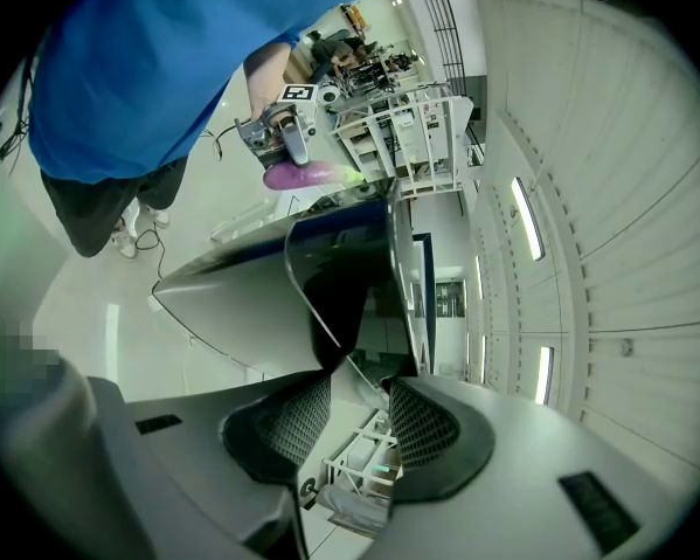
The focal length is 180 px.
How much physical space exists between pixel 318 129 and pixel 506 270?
433.3 centimetres

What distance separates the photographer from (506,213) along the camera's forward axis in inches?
110.49

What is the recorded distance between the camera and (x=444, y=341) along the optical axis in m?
5.36

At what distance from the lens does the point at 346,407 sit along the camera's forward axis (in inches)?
97.80

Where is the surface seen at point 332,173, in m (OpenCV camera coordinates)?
(-0.030, -0.180, 0.273)

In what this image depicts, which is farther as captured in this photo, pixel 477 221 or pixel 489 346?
pixel 477 221

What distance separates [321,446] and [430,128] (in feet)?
16.42

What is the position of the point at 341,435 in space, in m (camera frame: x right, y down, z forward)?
(-0.149, 2.474, 2.254)

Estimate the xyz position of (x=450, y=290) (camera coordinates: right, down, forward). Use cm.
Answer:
(337.5, 34.3, 543.0)

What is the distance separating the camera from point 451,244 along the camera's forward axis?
17.554ft

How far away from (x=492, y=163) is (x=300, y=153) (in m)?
4.68

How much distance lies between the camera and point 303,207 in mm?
722

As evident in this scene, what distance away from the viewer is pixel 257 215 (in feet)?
2.62

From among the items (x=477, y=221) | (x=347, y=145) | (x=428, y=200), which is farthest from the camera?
(x=428, y=200)

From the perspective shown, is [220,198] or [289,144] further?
[220,198]

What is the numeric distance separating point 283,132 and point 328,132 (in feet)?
10.37

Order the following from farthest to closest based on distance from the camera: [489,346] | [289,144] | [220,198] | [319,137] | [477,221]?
[477,221]
[489,346]
[319,137]
[220,198]
[289,144]

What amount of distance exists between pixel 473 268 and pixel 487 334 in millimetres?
2142

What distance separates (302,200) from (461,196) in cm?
662.3

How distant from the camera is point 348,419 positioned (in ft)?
8.16

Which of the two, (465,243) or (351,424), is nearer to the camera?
(351,424)

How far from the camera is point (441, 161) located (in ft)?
11.32

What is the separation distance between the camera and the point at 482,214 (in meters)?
4.33
